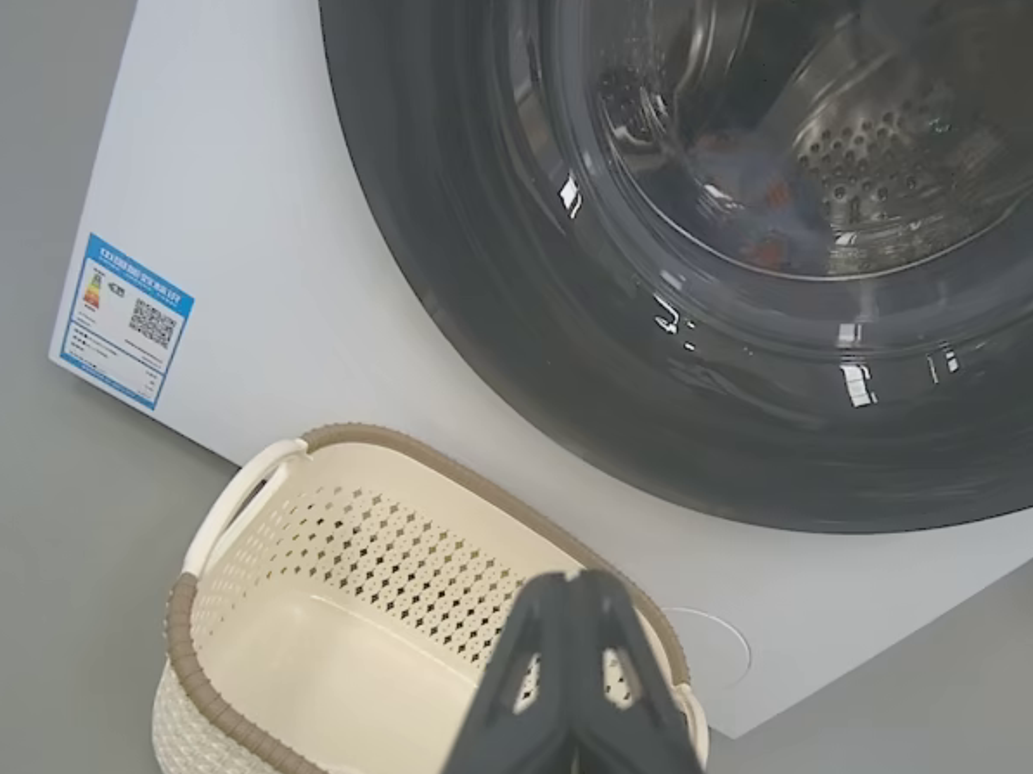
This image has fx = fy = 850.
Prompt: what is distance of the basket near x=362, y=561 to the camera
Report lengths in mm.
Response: approximately 580 millimeters

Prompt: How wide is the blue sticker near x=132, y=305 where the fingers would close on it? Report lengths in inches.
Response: approximately 2.9 inches

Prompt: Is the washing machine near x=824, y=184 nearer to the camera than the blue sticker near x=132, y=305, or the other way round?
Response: the washing machine

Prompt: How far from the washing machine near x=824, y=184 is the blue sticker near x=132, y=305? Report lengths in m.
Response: approximately 0.419 meters

